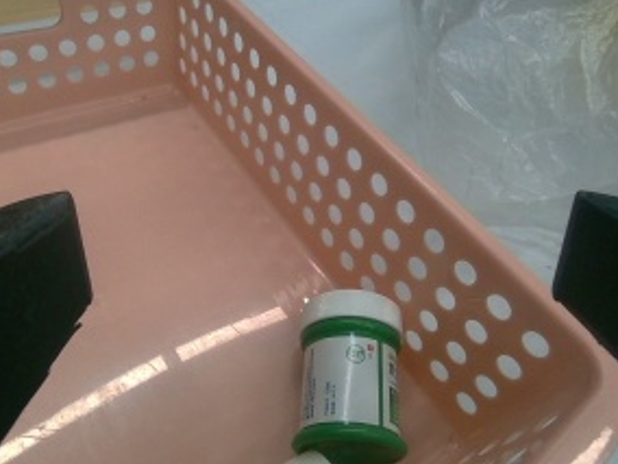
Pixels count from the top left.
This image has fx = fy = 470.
What distance separates the green-and-white jar at (351, 373) from the camera? 161mm
Which one is farther, camera-wise: the spot at (175, 218) or the spot at (42, 321)? the spot at (175, 218)
Is it more than 300mm from the camera to the spot at (22, 430)? Reply YES or NO. NO
300mm — is the spot at (436, 345) closer than that to the camera? Reply YES or NO. YES
Checking: how far is the spot at (597, 62) from my camera right now? 214mm
Could you estimate how far the spot at (79, 118) is from the camera? 271mm
From where this photo was taken, how far away is the spot at (179, 432)? 176mm
Roughly how far is the spot at (179, 432) from the green-and-white jar at (351, 373) in the actual scene? 71mm
